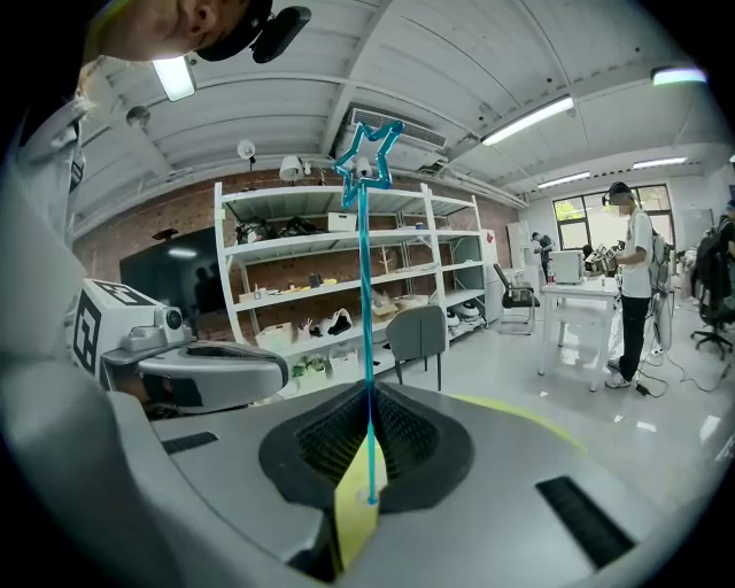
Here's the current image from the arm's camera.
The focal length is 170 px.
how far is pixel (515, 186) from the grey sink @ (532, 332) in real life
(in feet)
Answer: I can't find the grey sink in this picture.
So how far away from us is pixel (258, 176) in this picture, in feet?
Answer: It's about 5.2ft away.
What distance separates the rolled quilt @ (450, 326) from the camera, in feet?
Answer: I can't tell, because I don't see any rolled quilt.
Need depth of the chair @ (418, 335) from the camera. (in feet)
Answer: Close to 3.8ft.
